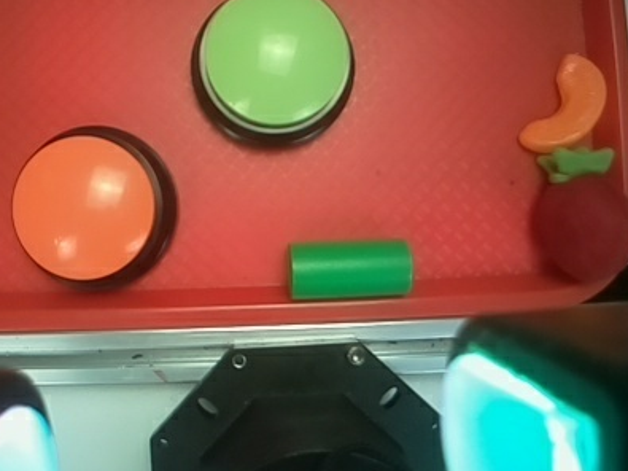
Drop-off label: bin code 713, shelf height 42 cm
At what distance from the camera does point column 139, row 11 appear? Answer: approximately 10.8 inches
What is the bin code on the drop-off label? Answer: 713
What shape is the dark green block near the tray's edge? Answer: A cylinder
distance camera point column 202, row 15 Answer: approximately 10.9 inches
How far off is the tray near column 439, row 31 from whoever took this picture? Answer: approximately 11.6 inches
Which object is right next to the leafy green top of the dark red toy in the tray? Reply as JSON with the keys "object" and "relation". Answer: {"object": "curved orange piece", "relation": "next to"}
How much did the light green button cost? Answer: Can't tell from the photo
